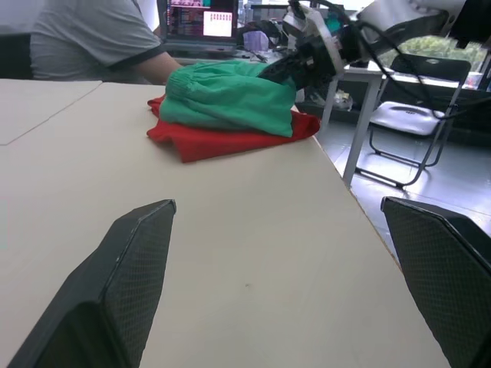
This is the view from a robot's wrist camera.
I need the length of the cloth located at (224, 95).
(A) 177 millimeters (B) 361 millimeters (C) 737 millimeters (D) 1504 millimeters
(A) 177 millimeters
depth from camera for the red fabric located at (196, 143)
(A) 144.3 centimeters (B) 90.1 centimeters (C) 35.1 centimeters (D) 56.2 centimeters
(C) 35.1 centimeters
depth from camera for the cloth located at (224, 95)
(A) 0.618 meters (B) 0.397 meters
(B) 0.397 meters
